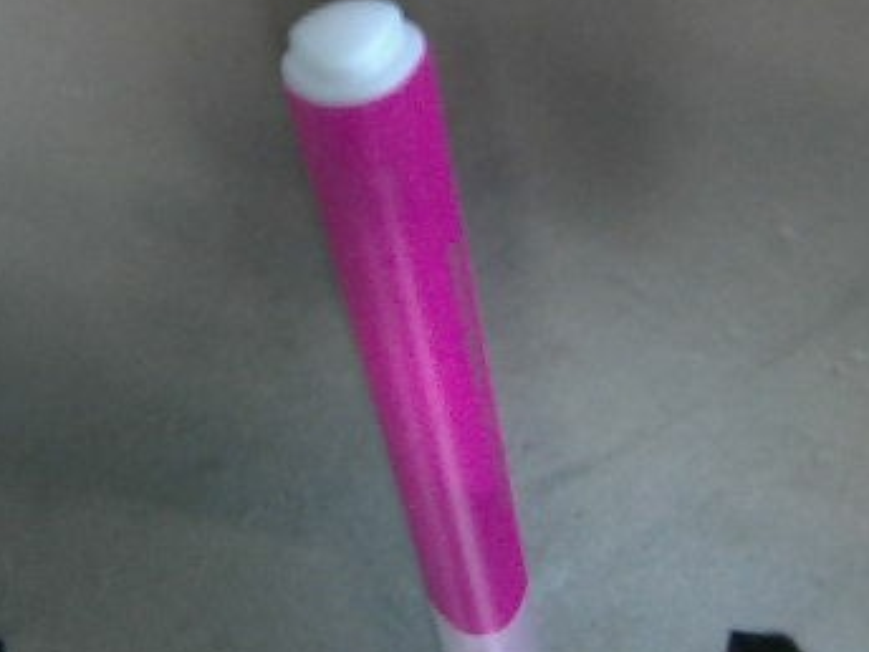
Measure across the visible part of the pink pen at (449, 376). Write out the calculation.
Real span: about 1.6 cm
Opposite edges: (371, 396), (492, 366)
Apparent span = sqrt((492 - 371)^2 + (396 - 366)^2) = 125 px
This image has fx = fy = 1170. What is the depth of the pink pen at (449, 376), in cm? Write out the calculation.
Distance = focal length * real span / apparent span = 1170 * 1.6 / 125 = 15.0 cm
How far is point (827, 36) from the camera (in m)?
0.128
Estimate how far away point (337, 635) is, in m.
0.192
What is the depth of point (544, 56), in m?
0.129
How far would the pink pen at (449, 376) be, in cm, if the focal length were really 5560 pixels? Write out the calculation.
Distance = focal length * real span / apparent span = 5560 * 1.6 / 125 = 71.2 cm
